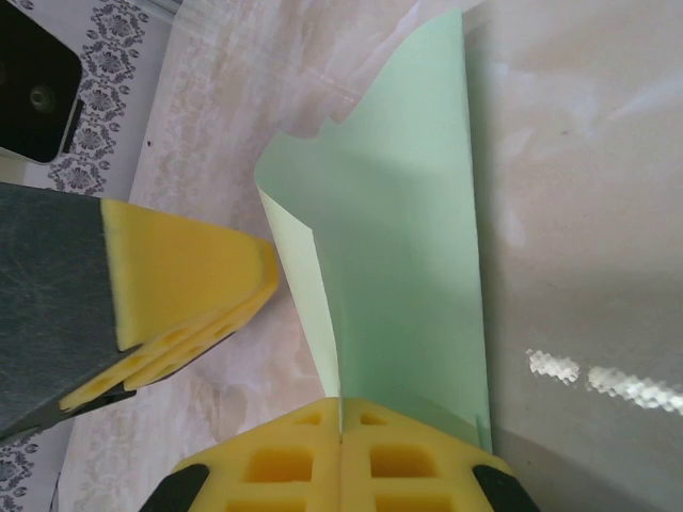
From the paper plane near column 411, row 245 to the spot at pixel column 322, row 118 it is 8.3 centimetres.
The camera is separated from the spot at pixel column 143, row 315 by 9.0 centimetres.
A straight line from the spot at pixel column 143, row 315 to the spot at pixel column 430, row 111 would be 8.8 centimetres long.
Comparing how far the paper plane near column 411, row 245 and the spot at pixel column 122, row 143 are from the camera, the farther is the spot at pixel column 122, row 143.
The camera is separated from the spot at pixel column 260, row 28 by 26.3 centimetres.
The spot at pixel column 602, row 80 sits 8.1 centimetres from the camera.
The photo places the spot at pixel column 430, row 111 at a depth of 11.4 centimetres.
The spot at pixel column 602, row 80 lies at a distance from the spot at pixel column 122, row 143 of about 64.1 centimetres.
